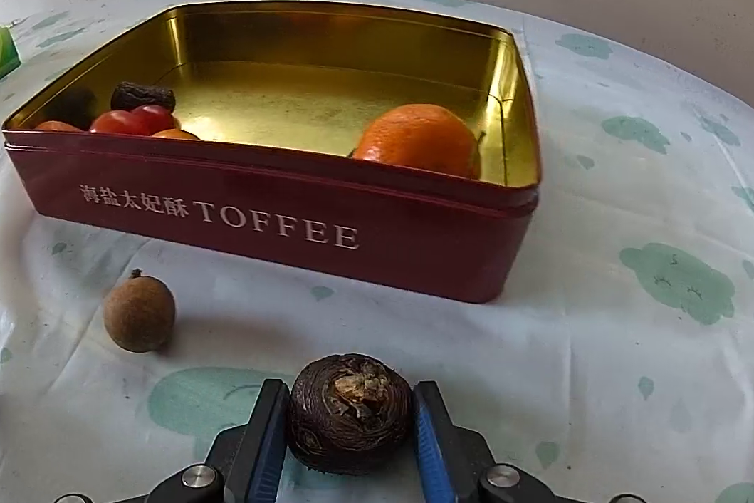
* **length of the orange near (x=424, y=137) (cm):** 4
